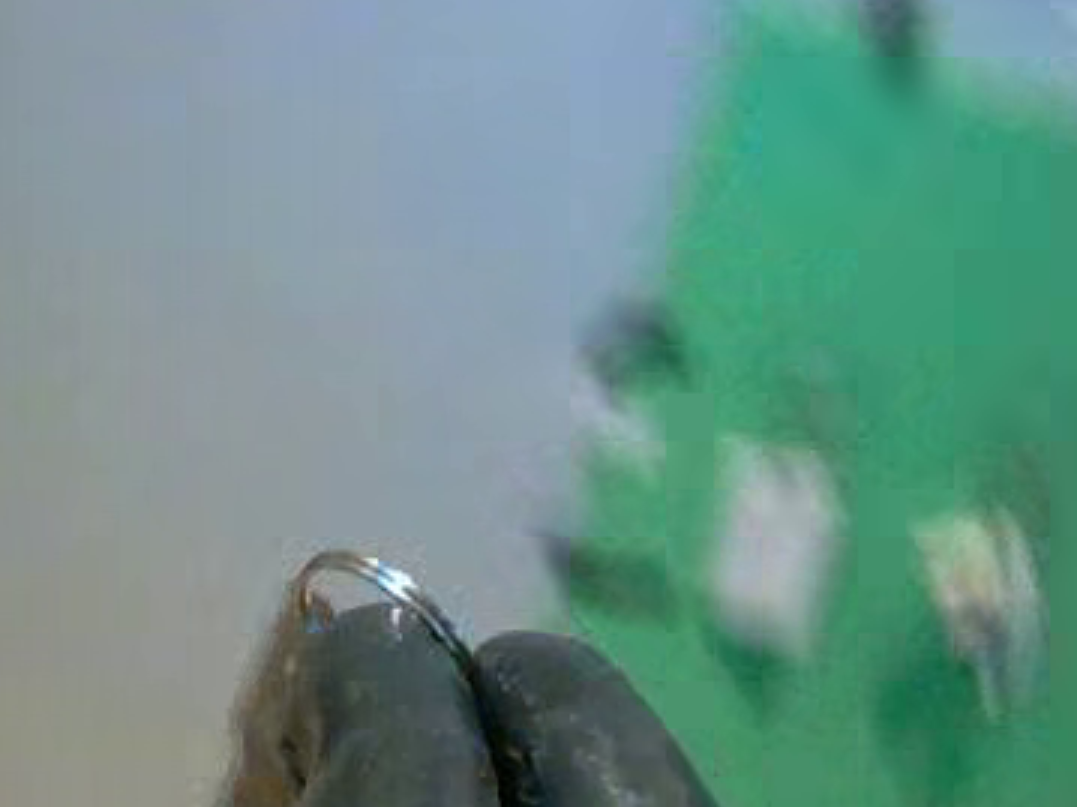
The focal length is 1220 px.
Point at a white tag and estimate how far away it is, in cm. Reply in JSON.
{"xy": [781, 523], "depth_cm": 55.8}
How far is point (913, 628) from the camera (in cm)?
56.5
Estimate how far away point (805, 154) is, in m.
0.511
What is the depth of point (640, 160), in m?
0.531
